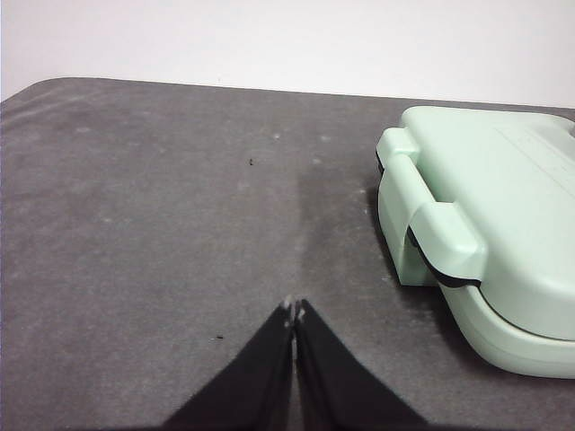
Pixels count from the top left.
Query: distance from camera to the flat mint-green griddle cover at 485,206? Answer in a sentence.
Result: From where the picture was taken, the flat mint-green griddle cover at 485,206 is about 24.2 cm away.
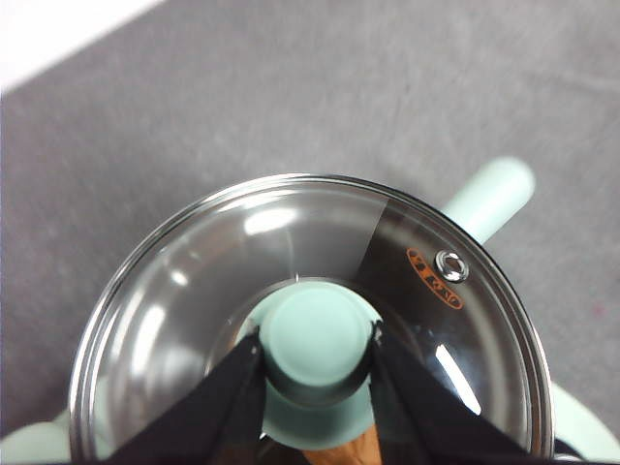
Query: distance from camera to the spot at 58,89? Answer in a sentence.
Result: From where the picture was taken, the spot at 58,89 is about 42.5 cm away.
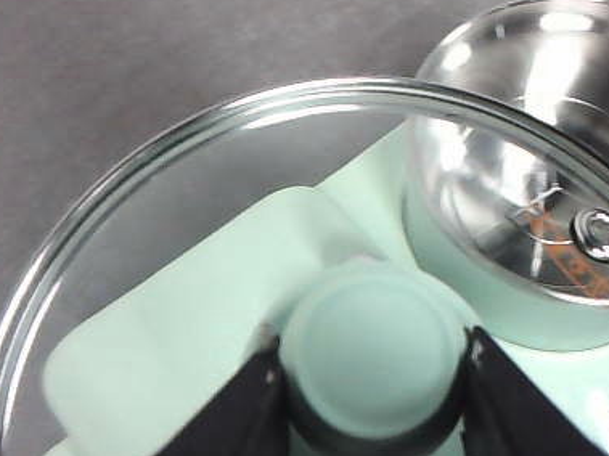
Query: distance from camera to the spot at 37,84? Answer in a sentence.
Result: From where the picture was taken, the spot at 37,84 is about 52.3 cm away.
